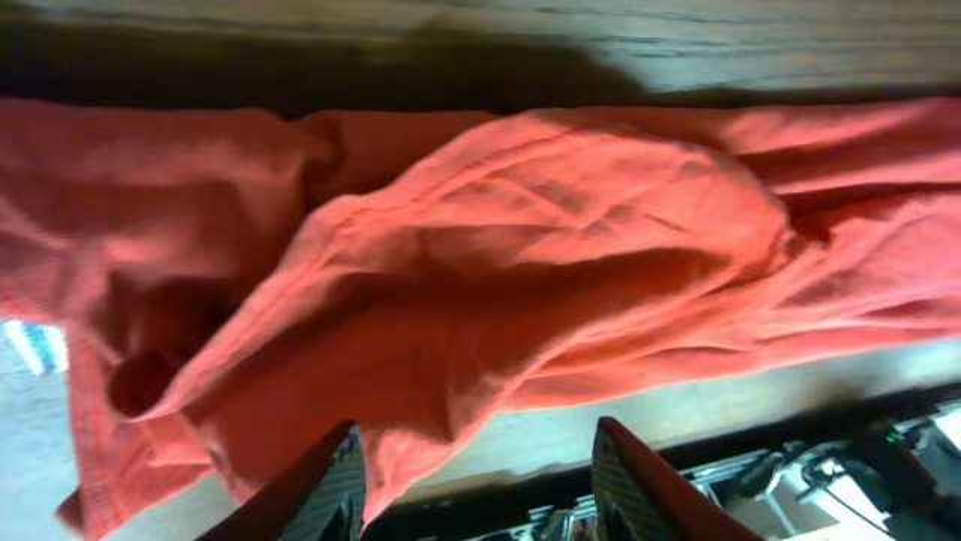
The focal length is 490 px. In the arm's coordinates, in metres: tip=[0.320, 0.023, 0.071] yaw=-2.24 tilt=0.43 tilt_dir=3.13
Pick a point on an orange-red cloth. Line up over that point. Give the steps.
Orange-red cloth: at (418, 271)
Going straight down, the gripper lands at: (415, 224)
Error right in the image: about 0.000 m
Error up in the image: about -0.021 m
Image right, in the arm's axes = (cos(yaw), sin(yaw)) = (cos(-2.24), sin(-2.24)) = (-0.620, -0.784)
Image up, in the arm's axes = (-sin(yaw), cos(yaw)) = (0.784, -0.620)
Move = error right * image right + error up * image up = 0.000 * (-0.620, -0.784) + (-0.021) * (0.784, -0.620) = (-0.016, 0.013) m
Goal = tip + move = (0.320, 0.023) + (-0.016, 0.013) = (0.304, 0.036) m
Distance to move = sqrt((-0.016)^2 + 0.013^2) = 0.021 m
Lined up before moving (within 0.02 m)? 0.021 >= 0.02, so no
